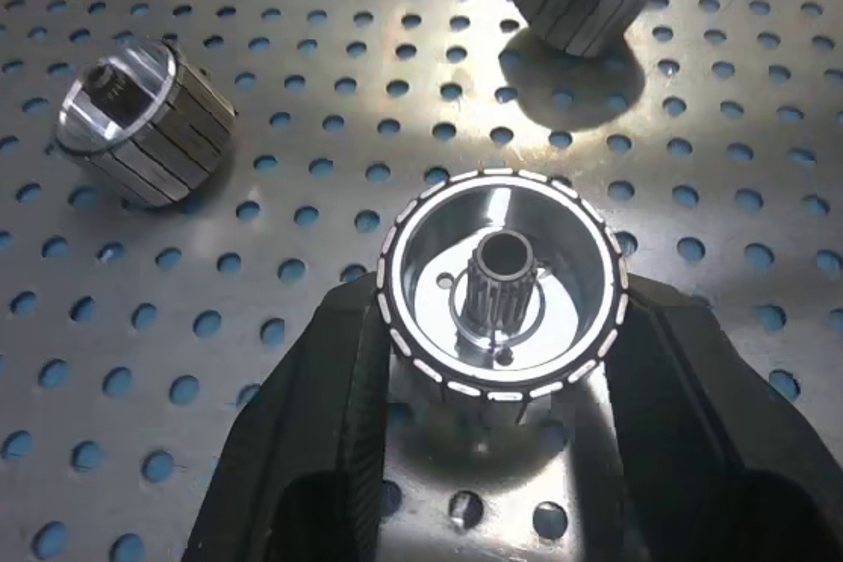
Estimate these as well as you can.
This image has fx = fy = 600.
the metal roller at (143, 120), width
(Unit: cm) 3.6
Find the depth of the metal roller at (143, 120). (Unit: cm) 12.7
